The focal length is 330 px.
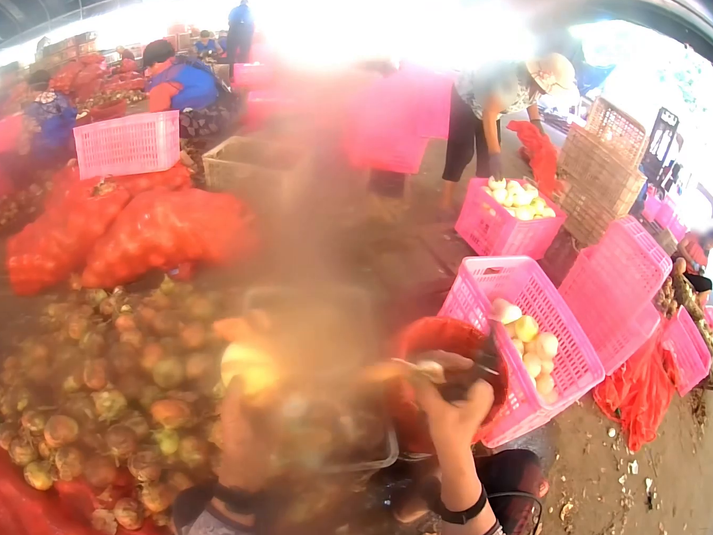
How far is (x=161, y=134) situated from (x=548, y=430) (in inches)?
81.35

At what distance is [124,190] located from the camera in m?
1.08

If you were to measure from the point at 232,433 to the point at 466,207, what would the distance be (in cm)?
143.2

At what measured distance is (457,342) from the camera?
0.76 meters

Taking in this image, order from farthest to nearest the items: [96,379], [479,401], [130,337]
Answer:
[130,337] → [96,379] → [479,401]

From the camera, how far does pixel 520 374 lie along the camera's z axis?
0.70m

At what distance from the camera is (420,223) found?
1.59m

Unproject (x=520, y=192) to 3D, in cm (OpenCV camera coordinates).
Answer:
(77.9, -34.9, 135.2)

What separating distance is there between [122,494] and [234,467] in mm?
483

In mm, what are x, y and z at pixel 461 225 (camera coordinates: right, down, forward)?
(520, -205, 1527)

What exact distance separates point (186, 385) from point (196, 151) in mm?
1778

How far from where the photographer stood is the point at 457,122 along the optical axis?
1579 mm

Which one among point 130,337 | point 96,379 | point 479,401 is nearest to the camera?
point 479,401

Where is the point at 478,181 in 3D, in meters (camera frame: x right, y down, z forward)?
(0.581, -0.397, 1.417)

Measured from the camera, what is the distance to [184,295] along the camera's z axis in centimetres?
110.4

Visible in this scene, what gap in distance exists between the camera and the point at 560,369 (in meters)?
0.90

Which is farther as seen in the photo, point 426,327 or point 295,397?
point 426,327

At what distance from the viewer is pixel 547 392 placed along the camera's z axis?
86.3 centimetres

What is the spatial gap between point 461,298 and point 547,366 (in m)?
0.40

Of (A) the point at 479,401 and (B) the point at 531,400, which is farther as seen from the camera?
(B) the point at 531,400

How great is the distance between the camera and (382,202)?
1555 millimetres

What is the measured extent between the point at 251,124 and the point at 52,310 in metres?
1.89
